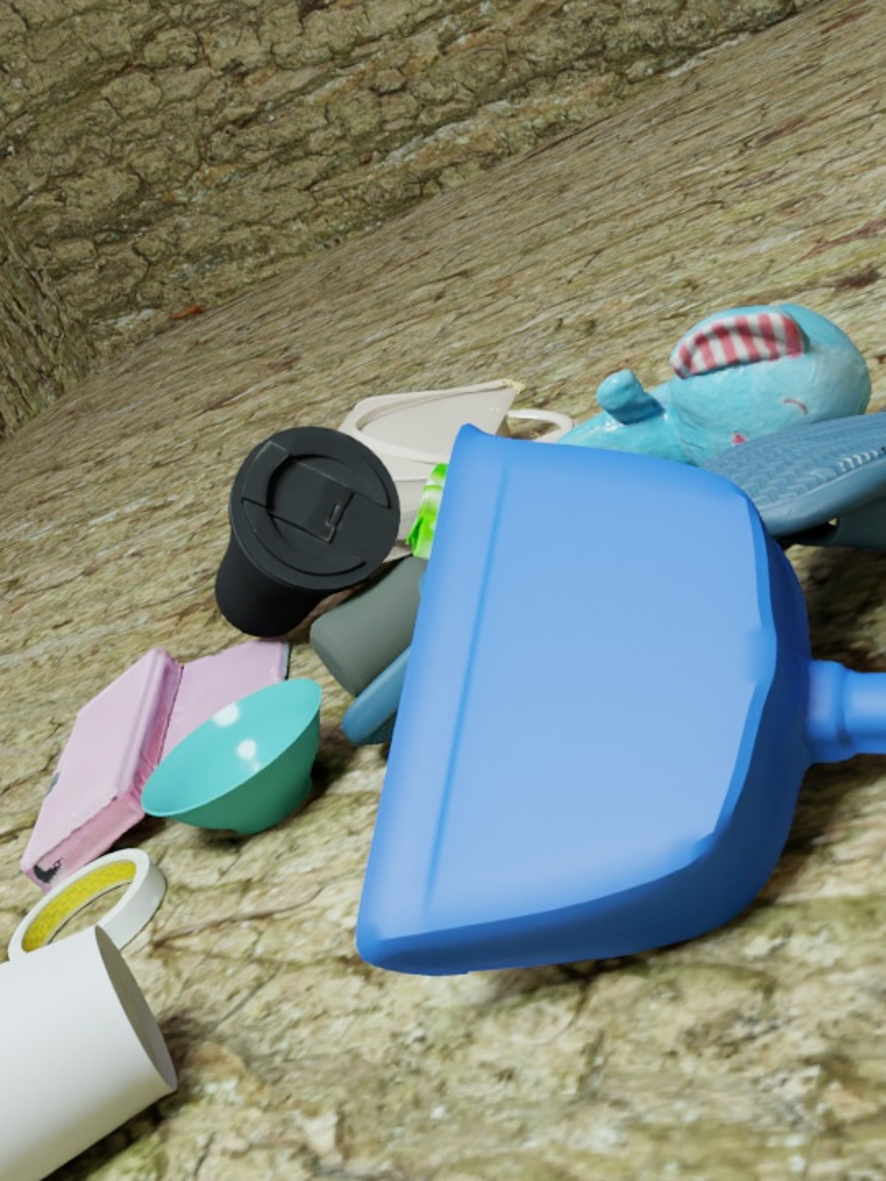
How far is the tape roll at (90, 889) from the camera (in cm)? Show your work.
Edge pixels: (12, 959), (150, 856)
Actual span across the line of sight ≈ 9.8 cm
Apparent span = √((150 − 12)² + (959 − 856)²) = 172 px
Focal length ≈ 1510 px
Distance = focal length × actual span ÷ apparent span = 1510 × 9.8 ÷ 172 = 86.0 cm
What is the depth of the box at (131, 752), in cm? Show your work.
Edge pixels: (31, 881), (276, 639)
Actual span across the line of sight ≈ 23.4 cm
Apparent span = √((276 − 31)² + (881 − 639)²) = 344 px
Distance = focal length × actual span ÷ apparent span = 1510 × 23.4 ÷ 344 = 102.7 cm
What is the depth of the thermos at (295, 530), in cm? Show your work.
Edge pixels: (290, 428), (290, 632)
Actual span across the line of sight ≈ 13.7 cm
Apparent span = 632 − 428 = 204 px
Distance = focal length × actual span ÷ apparent span = 1510 × 13.7 ÷ 204 = 101.4 cm
